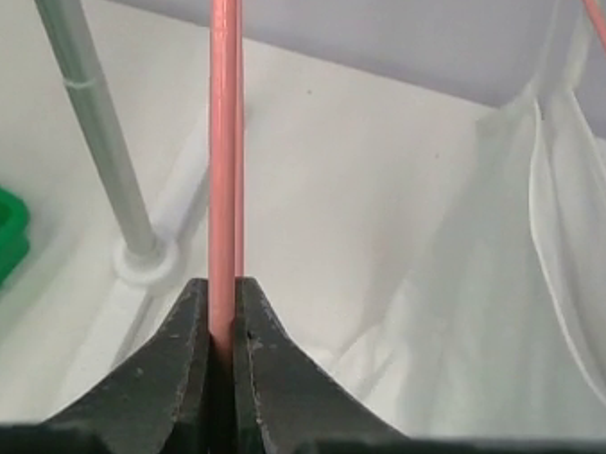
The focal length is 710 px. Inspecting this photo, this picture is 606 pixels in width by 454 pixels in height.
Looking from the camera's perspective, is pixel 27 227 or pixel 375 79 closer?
pixel 27 227

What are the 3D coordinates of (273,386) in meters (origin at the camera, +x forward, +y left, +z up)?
(0.091, 0.004, -0.020)

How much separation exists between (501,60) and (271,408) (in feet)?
2.066

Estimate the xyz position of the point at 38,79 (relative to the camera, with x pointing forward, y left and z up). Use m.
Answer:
(0.716, 0.279, 0.155)

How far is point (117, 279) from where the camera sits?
600 millimetres

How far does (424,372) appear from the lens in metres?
0.481

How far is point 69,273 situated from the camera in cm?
60.3

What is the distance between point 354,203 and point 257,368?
549 millimetres

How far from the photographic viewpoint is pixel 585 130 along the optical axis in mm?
317

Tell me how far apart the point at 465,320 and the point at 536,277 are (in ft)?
0.281

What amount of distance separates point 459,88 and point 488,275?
369 mm

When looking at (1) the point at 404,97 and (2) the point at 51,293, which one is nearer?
(2) the point at 51,293

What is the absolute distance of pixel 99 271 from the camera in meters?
0.605

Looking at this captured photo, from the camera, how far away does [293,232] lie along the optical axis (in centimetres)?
62.6

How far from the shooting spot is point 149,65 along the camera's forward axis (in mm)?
724

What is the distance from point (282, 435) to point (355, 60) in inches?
26.85

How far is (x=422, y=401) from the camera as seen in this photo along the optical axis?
0.477 meters

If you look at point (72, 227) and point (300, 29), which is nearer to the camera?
point (72, 227)

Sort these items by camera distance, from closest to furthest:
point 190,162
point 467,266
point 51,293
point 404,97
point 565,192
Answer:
point 565,192, point 467,266, point 51,293, point 190,162, point 404,97

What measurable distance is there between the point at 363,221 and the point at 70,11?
1.168 feet

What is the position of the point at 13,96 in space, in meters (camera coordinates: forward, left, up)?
(0.704, 0.302, 0.136)

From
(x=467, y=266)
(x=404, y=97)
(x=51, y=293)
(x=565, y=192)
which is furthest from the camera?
(x=404, y=97)

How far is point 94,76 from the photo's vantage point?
37.7cm
